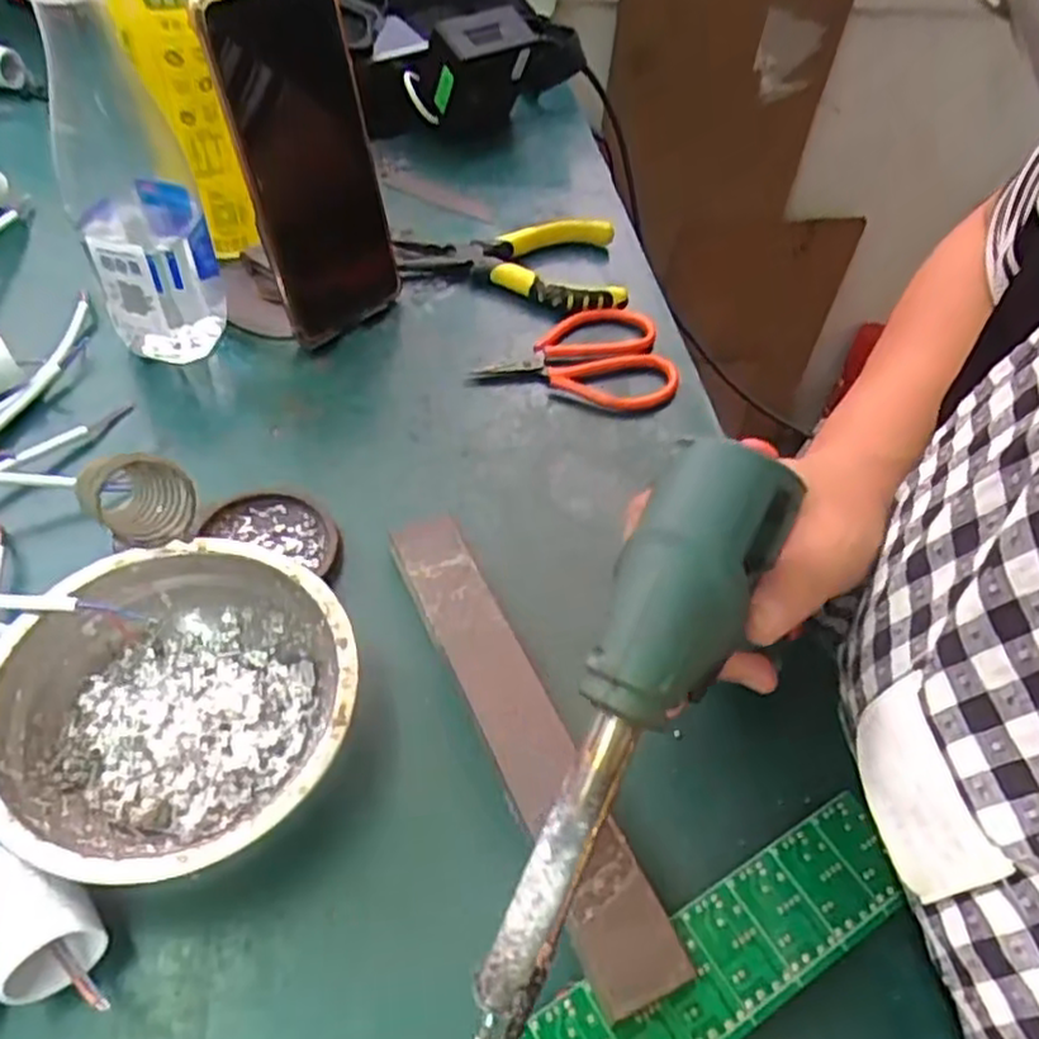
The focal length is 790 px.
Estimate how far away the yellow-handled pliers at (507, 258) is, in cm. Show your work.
Edge pixels: (395, 259), (614, 236)
Physical size parallel to the image plane ≈ 13.6 cm
Size in the image = √((614 − 395)² + (259 − 236)²) = 220 px
Depth = focal length × physical size ÷ size in the image = 790 × 13.6 ÷ 220 = 48.8 cm
